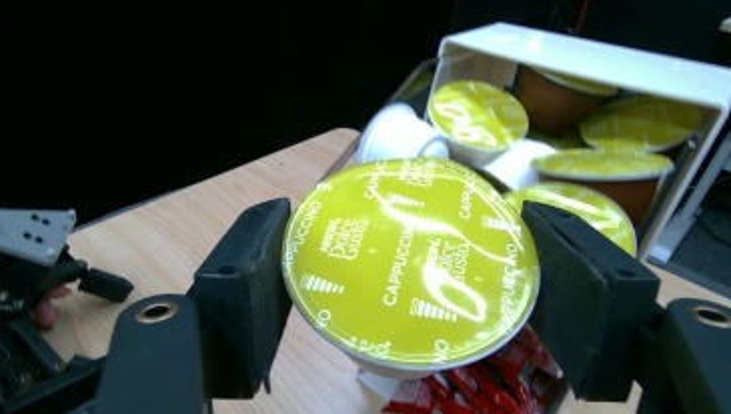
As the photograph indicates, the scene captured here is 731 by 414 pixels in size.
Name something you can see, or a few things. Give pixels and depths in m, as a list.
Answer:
- box [595, 63]: 0.215 m
- capsule [409, 261]: 0.077 m

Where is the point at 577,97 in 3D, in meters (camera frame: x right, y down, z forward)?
(0.105, -0.055, 0.216)

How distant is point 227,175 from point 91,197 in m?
0.98

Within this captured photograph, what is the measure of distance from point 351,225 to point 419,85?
17.1 cm

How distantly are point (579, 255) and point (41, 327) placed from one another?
0.44m

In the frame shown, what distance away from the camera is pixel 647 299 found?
68 mm

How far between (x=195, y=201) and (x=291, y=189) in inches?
4.59

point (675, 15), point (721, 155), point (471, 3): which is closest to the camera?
point (471, 3)

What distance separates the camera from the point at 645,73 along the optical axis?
0.20 meters

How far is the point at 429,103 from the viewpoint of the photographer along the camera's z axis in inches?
9.06

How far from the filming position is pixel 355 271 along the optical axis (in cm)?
7.6

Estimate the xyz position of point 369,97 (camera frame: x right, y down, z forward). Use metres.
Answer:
(0.013, -0.352, 1.403)

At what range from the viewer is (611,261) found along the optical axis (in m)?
0.07

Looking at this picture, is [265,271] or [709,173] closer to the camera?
[265,271]

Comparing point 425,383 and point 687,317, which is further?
point 425,383

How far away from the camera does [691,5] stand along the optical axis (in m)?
1.23

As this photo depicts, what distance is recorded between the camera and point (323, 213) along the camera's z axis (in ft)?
0.28

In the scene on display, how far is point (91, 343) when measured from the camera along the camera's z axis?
36.1 cm
